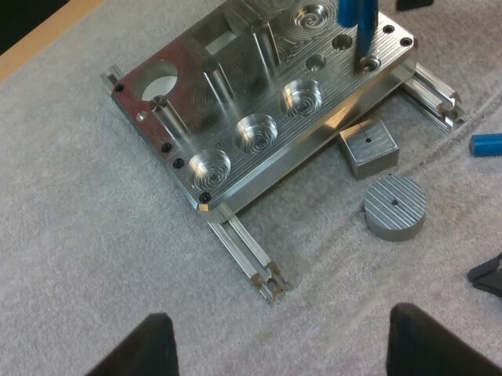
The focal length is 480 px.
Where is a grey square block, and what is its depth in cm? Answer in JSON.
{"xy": [370, 149], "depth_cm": 42.0}
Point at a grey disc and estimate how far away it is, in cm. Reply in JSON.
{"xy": [394, 200], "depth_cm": 39.6}
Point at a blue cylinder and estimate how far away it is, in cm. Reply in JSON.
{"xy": [485, 145], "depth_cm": 41.5}
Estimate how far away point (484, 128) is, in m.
0.434
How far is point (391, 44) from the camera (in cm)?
42.6
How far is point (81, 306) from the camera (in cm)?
45.2
